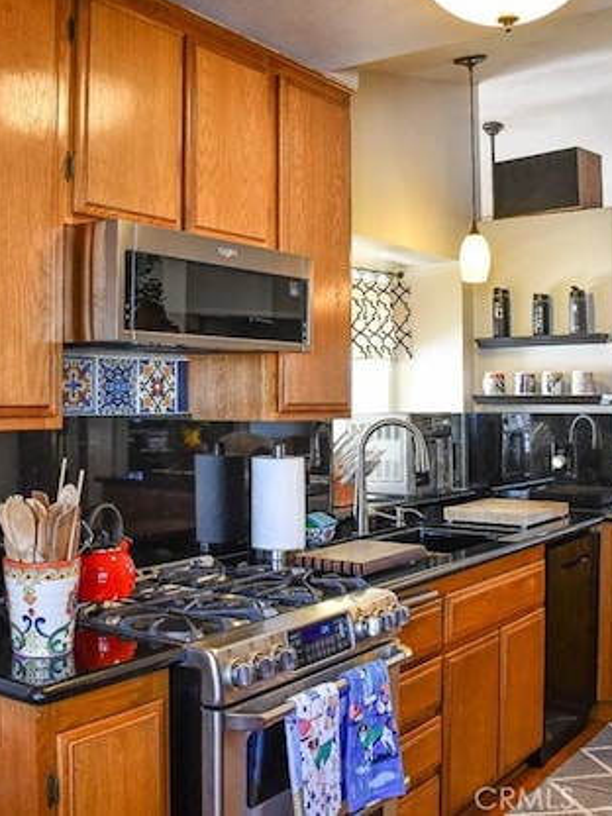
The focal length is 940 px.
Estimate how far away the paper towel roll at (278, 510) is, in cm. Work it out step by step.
Edge pixels: (278, 456), (278, 552)
True size ~ 28.6 cm
Size in pixels = 552 - 456 = 96 px
Depth = focal length * true size / size in pixels = 940 * 28.6 / 96 = 280.0 cm
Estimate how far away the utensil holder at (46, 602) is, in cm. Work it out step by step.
Edge pixels: (41, 563), (41, 659)
True size ~ 18.9 cm
Size in pixels = 659 - 563 = 96 px
Depth = focal length * true size / size in pixels = 940 * 18.9 / 96 = 185.1 cm
